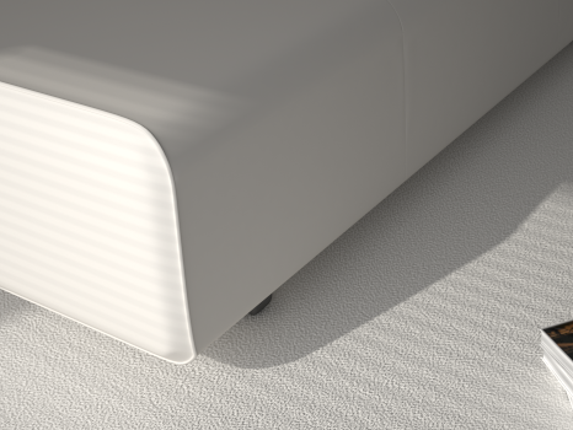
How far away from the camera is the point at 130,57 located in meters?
1.84

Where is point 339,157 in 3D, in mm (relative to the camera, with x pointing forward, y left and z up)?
(1991, -98, 105)

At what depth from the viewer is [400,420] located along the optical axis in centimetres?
180

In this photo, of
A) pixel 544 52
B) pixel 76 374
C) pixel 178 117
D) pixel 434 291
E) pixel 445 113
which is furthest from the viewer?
pixel 544 52

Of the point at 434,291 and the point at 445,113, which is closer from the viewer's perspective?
the point at 434,291

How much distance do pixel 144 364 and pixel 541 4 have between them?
1320 mm

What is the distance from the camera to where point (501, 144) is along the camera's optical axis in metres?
2.59

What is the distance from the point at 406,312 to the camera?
204 centimetres

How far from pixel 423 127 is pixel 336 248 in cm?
31

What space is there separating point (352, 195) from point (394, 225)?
0.89ft

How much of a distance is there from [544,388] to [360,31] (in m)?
0.70

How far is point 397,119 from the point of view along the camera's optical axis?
214 cm

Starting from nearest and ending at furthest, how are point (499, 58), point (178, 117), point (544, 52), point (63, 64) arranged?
1. point (178, 117)
2. point (63, 64)
3. point (499, 58)
4. point (544, 52)

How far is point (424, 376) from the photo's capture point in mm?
1884

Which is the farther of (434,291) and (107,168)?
(434,291)

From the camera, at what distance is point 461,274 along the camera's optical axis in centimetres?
214

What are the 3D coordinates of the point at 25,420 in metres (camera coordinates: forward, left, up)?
(1.86, 0.43, -0.33)

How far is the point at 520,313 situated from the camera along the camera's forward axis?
79.3 inches

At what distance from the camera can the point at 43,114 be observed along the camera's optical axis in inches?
67.6

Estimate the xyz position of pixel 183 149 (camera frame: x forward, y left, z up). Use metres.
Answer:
(1.63, 0.15, 0.10)

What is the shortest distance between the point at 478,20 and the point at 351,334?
78 cm

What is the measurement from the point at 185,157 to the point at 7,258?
48 cm

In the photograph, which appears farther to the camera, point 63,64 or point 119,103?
point 63,64
